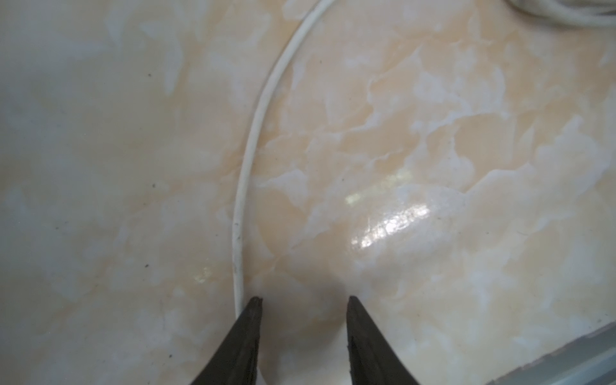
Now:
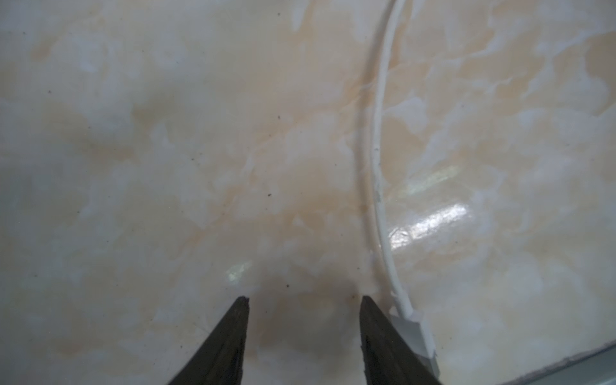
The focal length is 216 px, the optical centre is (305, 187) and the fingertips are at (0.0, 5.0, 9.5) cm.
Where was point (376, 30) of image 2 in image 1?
[255, 100]
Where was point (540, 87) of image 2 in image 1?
[415, 164]
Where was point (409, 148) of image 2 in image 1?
[291, 219]
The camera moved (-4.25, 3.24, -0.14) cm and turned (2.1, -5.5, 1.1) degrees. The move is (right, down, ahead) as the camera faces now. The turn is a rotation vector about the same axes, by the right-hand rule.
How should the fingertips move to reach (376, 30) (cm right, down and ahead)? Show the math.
Match in image 1: (255, 100)
Lens distortion: small
With the camera's turn undone = (255, 100) rotated by (-2.1, 5.5, -1.1) degrees = (275, 111)
Parallax in x = 275 - 376 = -101 px
Pixels from centre = 275 - 305 = -30 px
Depth = (focal length · move right - pixels from centre · move ahead) / parallax = (216 · (-4.25) - (-30) · (-0.14)) / (-101) = (-918 - 4.2) / (-101) = -922.2 / (-101) = 9.1 cm
Right of the camera ≈ 3.0 cm
Down from the camera ≈ -6.2 cm
From the fingertips = (right, down, depth) - fingertips = (3.0, -6.2, 9.1) - (0.0, 5.0, 9.5) = (3.0, -11.2, -0.4) cm
Between the fingers? no
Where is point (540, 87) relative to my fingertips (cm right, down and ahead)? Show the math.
Match in image 1: (415, 164)
Lens distortion: small
With the camera's turn undone = (415, 164) rotated by (-2.1, 5.5, -1.1) degrees = (442, 168)
Parallax in x = 442 - 540 = -98 px
Pixels from centre = 442 - 305 = 137 px
Depth = (focal length · move right - pixels from centre · move ahead) / parallax = (216 · (-4.25) - 137 · (-0.14)) / (-98) = (-918 - (-19.18)) / (-98) = -898.82 / (-98) = 9.2 cm
Right of the camera ≈ 10.0 cm
Down from the camera ≈ -4.0 cm
From the fingertips = (right, down, depth) - fingertips = (10.0, -4.0, 9.2) - (0.0, 5.0, 9.5) = (10.0, -9.0, -0.3) cm
Between the fingers? no
